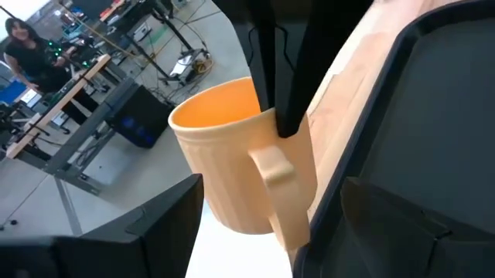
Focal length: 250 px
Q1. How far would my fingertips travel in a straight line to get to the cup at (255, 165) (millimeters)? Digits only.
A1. 25

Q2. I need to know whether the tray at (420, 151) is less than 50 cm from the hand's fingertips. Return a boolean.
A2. True

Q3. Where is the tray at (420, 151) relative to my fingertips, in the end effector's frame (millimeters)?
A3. 189 right / 55 down / 173 forward

